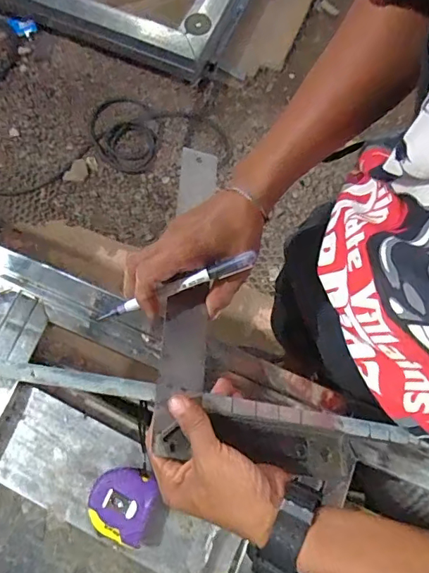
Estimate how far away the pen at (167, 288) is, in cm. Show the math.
Opposite edges: (95, 318), (256, 259)
Real size across the view ≈ 16.0 cm
Apparent size = √((256 − 95)² + (318 − 259)²) = 171 px
Focal length ≈ 470 px
Distance = focal length × real size / apparent size = 470 × 16.0 / 171 = 44.0 cm
